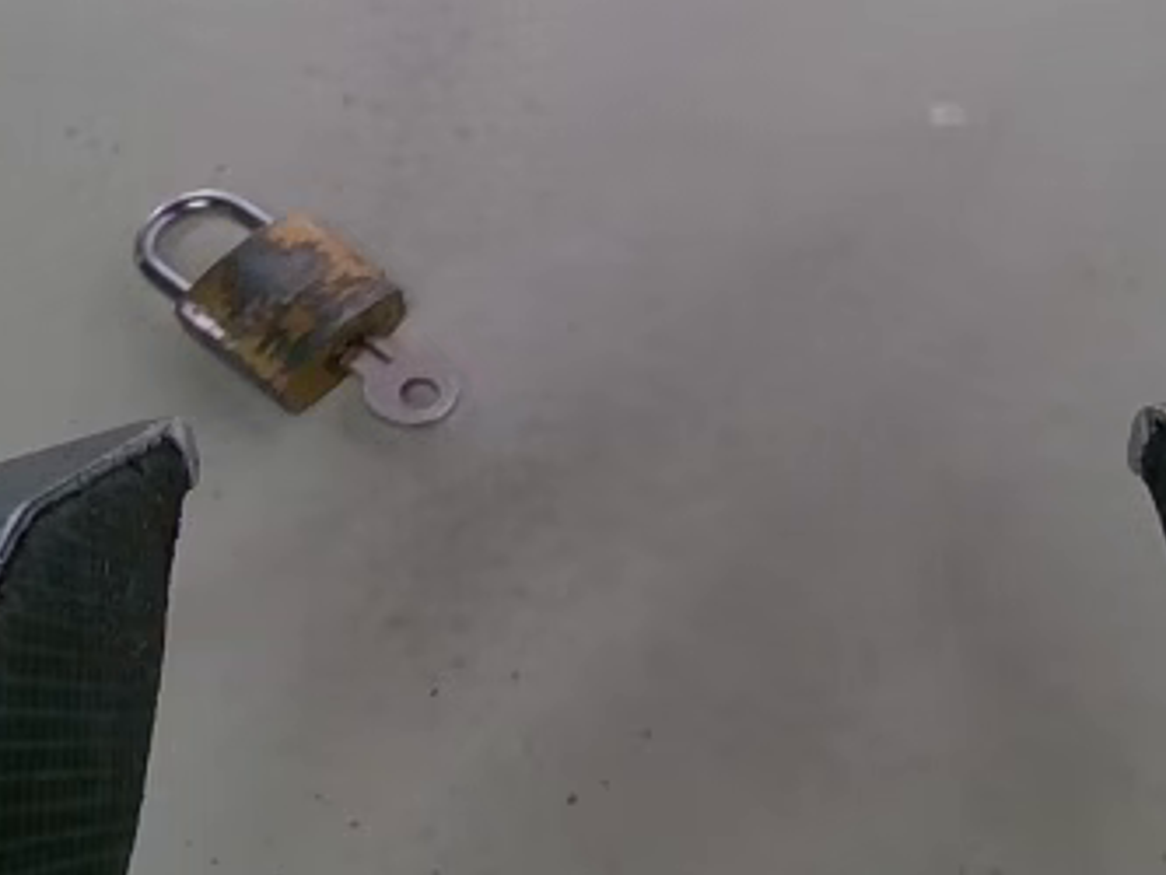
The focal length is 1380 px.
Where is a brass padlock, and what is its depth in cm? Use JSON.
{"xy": [292, 309], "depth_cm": 19.5}
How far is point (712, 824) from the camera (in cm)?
14.6
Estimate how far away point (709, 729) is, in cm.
15.4
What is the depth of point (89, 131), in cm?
23.2
